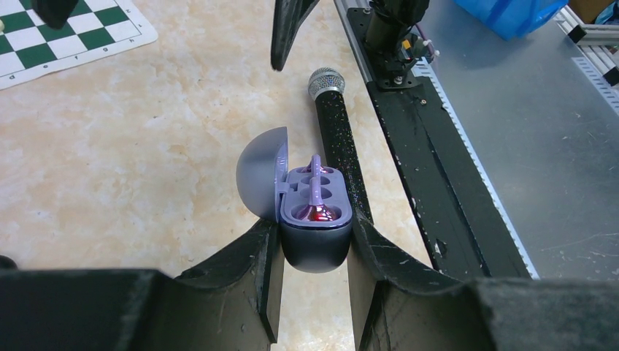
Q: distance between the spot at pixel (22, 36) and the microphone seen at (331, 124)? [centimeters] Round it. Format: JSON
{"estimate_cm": 43}

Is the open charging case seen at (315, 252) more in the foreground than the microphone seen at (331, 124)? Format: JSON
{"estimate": true}

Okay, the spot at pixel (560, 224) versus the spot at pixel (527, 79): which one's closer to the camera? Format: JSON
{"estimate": "spot at pixel (560, 224)"}

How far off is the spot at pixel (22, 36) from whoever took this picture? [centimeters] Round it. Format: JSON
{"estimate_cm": 42}

